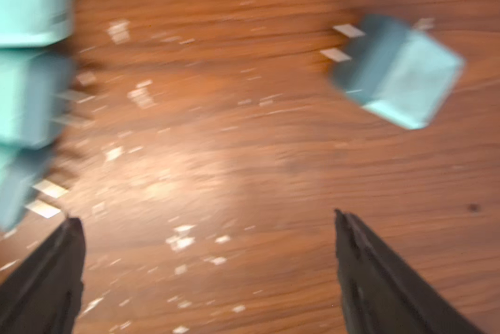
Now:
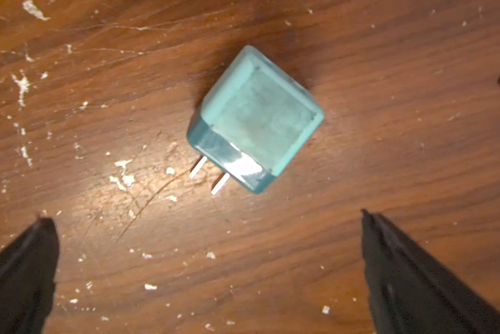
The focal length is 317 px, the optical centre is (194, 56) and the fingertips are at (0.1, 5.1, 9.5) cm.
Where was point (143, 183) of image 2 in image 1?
[195, 247]
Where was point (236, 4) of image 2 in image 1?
[305, 125]
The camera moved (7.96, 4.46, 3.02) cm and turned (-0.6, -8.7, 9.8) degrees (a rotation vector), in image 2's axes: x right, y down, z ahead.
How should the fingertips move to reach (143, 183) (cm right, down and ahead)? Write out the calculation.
In image 1: (195, 247)
Lens distortion: small
Corrected for the turn = (195, 247) rotated by (0.6, 8.7, -9.8) degrees = (276, 239)
Disparity in x = 276 − 143 = 133 px
Pixels from centre = 276 − 194 = 82 px
Depth = (focal length × move right − pixels from centre × move ahead) / disparity = (317 × 7.96 − 82 × 3.02) / 133 = (2523.32 − 247.64) / 133 = 2275.68 / 133 = 17.1 cm
Right of the camera ≈ -2.8 cm
Down from the camera ≈ 6.4 cm
From the fingertips = (right, down, depth) − fingertips = (-2.8, 6.4, 17.1) − (0.1, 5.1, 9.5) = (-2.9, 1.3, 7.6) cm
If I closed now, would that point be between the fingertips? no
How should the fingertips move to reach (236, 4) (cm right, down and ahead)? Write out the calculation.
In image 1: (305, 125)
Lens distortion: small
Corrected for the turn = (305, 125) rotated by (0.6, 8.7, -9.8) degrees = (373, 101)
Disparity in x = 373 − 236 = 137 px
Pixels from centre = 373 − 194 = 179 px
Depth = (focal length × move right − pixels from centre × move ahead) / disparity = (317 × 7.96 − 179 × 3.02) / 137 = (2523.32 − 540.58) / 137 = 1982.74 / 137 = 14.5 cm
Right of the camera ≈ 1.9 cm
Down from the camera ≈ -2.2 cm
From the fingertips = (right, down, depth) − fingertips = (1.9, -2.2, 14.5) − (0.1, 5.1, 9.5) = (1.8, -7.3, 5.0) cm
If I closed now, would that point be between the fingertips? no
